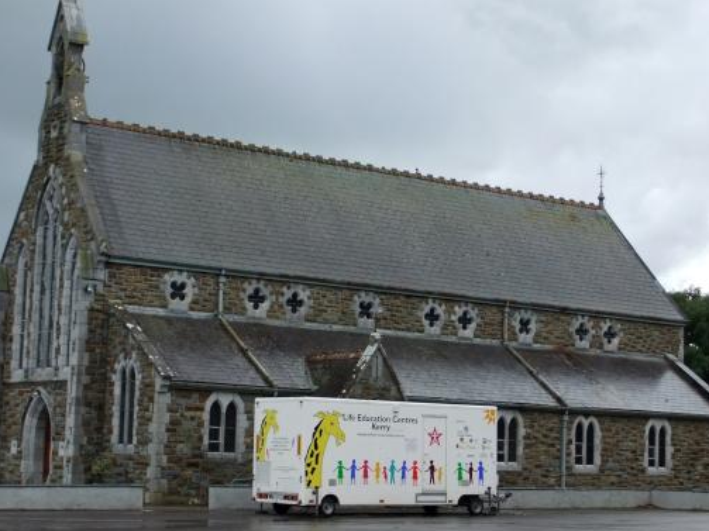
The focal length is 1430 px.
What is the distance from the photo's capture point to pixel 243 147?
53157mm

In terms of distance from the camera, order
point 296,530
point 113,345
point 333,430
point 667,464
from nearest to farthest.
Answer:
point 296,530, point 333,430, point 113,345, point 667,464

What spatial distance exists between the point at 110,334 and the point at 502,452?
1472cm

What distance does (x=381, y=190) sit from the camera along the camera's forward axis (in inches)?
2211

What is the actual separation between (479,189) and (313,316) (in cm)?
1304

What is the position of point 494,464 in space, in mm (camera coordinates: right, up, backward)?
(4019, -5725, -41121)

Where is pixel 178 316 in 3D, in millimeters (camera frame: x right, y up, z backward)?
(-5769, -1662, -46732)

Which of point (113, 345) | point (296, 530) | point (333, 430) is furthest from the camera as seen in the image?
point (113, 345)

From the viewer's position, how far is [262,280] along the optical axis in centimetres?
4896

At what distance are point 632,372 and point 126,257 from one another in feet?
73.4

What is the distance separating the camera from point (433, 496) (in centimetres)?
3946

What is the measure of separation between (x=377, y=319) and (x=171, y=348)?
32.9 ft

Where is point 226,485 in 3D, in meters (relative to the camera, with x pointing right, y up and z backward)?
(-3.83, -6.56, -42.60)

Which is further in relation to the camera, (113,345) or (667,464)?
(667,464)

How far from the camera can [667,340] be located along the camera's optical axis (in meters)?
61.1

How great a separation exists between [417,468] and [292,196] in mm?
16472

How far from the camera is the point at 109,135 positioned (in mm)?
49678

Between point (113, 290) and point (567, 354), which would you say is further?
point (567, 354)

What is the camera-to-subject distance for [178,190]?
162ft

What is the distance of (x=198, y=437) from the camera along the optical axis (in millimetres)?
43382

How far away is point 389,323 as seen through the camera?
52061 millimetres

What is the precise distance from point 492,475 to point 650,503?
1322 centimetres

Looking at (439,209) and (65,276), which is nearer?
(65,276)
